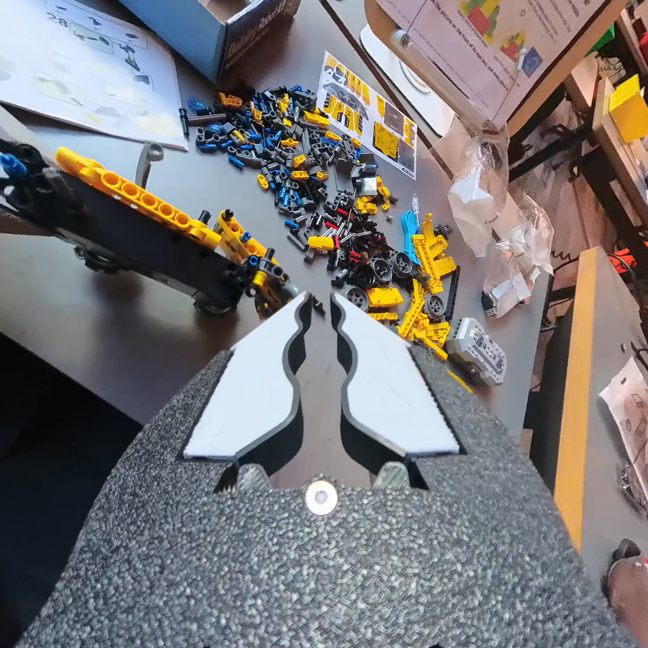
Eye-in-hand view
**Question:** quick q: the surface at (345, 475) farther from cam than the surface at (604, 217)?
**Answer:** No.

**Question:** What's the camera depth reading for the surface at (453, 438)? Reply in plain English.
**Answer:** Maybe 6.7 cm.

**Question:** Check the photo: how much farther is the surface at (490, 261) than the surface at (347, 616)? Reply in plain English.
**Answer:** It's 42.8 cm farther away.

